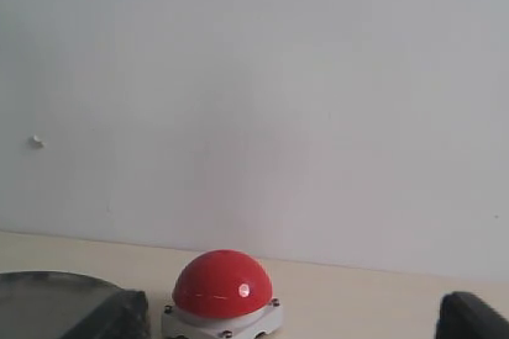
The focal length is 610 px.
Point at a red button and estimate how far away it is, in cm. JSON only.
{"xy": [222, 285], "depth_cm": 52.6}
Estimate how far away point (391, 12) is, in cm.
62.0
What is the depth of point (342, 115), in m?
0.661
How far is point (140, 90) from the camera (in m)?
0.699
